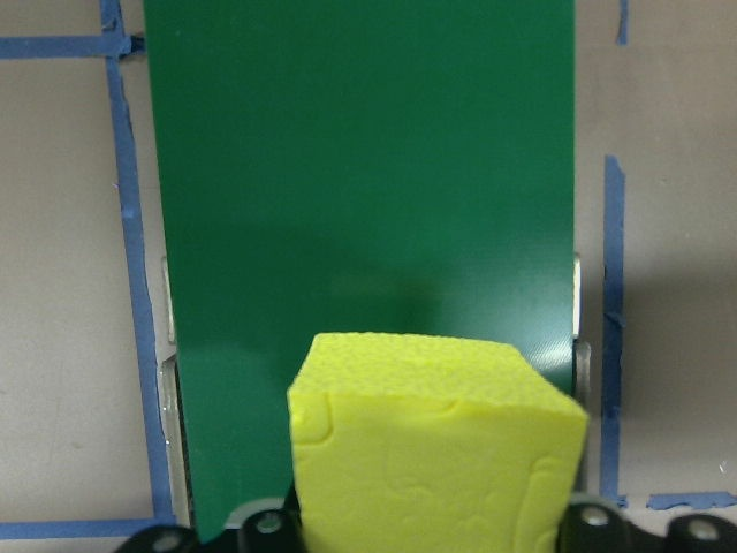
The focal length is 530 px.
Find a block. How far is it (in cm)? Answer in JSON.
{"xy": [433, 444], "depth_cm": 10.9}
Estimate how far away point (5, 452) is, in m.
0.28
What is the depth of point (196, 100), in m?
0.19
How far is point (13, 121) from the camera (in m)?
0.26
